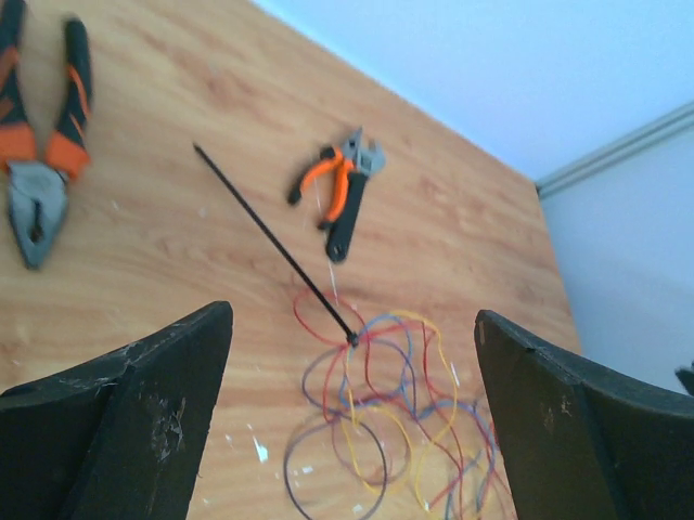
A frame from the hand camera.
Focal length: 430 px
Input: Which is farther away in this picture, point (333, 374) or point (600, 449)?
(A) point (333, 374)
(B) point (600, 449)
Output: (A)
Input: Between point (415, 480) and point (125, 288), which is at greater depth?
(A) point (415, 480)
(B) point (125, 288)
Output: (A)
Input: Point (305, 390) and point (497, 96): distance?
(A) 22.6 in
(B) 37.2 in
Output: (A)
